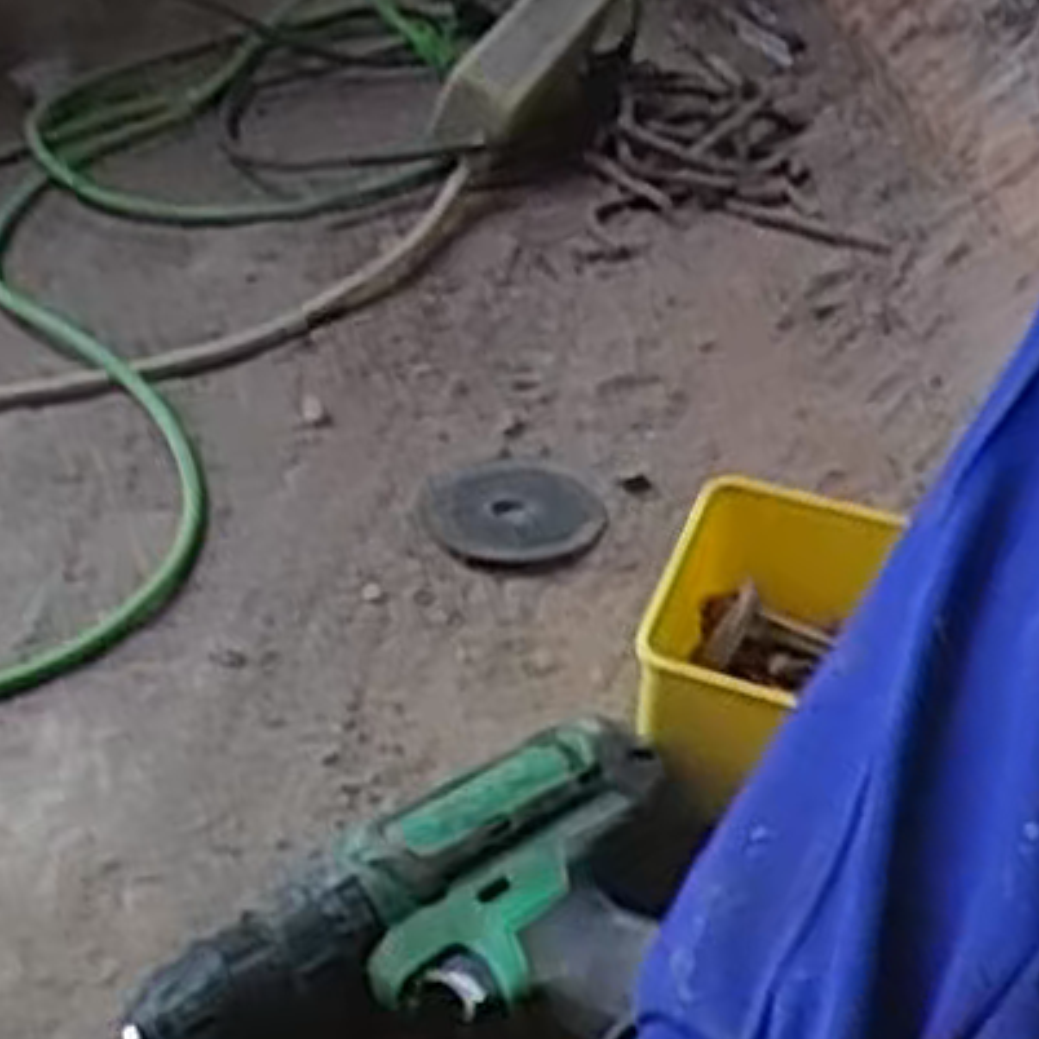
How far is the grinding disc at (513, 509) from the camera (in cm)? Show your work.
Edges: (418, 506), (608, 524)
Actual size ≈ 8.0 cm
Size in the image = √((608 − 418)² + (524 − 506)²) = 191 px
Focal length ≈ 2010 px
Distance = focal length × actual size ÷ size in the image = 2010 × 8.0 ÷ 191 = 84.2 cm
